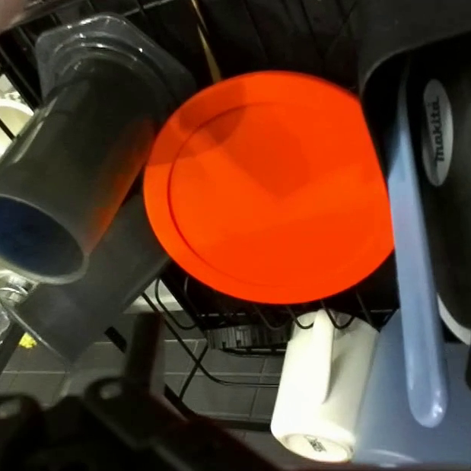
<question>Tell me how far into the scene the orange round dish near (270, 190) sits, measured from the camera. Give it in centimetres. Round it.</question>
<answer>The depth is 35 centimetres.</answer>
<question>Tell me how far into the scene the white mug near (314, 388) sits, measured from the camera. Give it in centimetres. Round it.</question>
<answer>The depth is 43 centimetres.</answer>
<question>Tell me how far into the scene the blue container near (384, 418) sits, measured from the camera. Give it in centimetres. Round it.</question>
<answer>The depth is 39 centimetres.</answer>
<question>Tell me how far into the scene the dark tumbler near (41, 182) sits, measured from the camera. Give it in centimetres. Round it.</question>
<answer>The depth is 26 centimetres.</answer>
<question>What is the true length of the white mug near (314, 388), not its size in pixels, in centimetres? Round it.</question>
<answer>Around 12 centimetres long.</answer>
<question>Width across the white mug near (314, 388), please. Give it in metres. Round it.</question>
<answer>Something like 0.07 metres.</answer>
